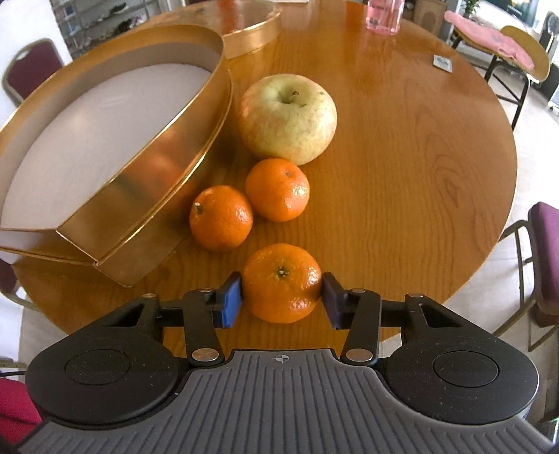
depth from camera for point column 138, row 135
Approximately 232 mm.
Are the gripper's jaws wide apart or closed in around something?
The jaws are closed in around a small orange fruit.
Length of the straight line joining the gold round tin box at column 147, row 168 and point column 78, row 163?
Approximately 185 mm.
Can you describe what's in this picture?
A black gripper is positioned around a small orange fruit on a round wooden table, with more fruit and shiny gold-coloured round containers nearby and chairs around the table.
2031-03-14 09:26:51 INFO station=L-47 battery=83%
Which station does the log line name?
The log line names station L-47.
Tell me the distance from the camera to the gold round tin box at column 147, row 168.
Approximately 128 mm.
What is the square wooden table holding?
The table is round, not square; it holds fruit and round containers.
